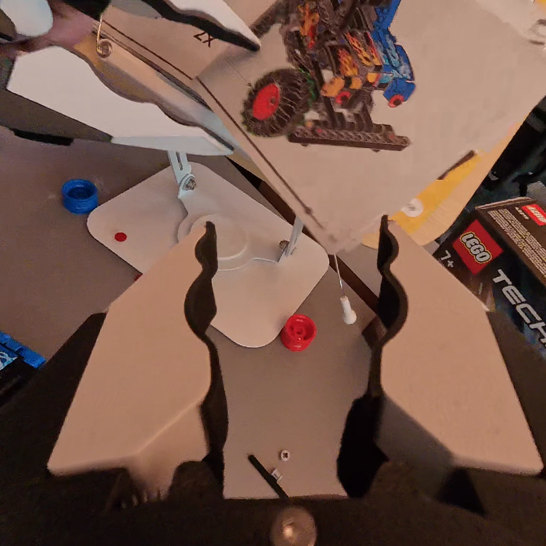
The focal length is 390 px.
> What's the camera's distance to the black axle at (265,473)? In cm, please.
About 30.7 centimeters
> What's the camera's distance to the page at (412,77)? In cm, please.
About 17.7 centimeters
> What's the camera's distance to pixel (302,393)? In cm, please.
About 35.7 centimeters
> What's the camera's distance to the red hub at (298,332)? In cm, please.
About 37.8 centimeters
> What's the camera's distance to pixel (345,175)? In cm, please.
About 17.7 centimeters
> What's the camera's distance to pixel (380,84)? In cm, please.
About 18.0 centimeters
